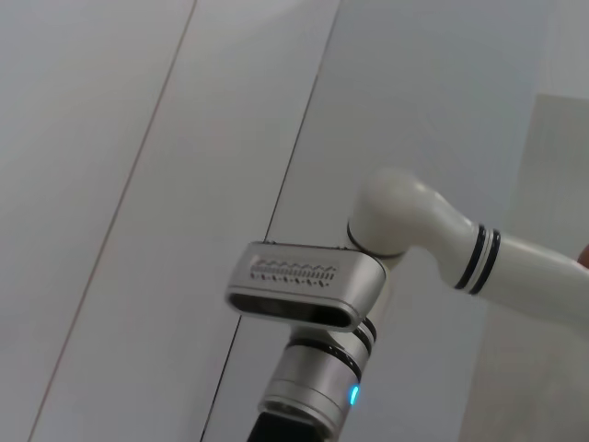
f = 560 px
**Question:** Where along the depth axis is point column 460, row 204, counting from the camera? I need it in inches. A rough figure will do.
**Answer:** Around 36 in

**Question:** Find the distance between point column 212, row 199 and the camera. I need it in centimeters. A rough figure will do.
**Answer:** Around 80 cm

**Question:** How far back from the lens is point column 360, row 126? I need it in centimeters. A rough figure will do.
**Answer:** Around 99 cm

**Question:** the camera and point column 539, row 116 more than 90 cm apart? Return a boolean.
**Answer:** True

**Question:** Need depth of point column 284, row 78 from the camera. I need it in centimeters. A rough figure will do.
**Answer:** Around 92 cm

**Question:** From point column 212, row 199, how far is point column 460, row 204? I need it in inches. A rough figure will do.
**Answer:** Around 16 in

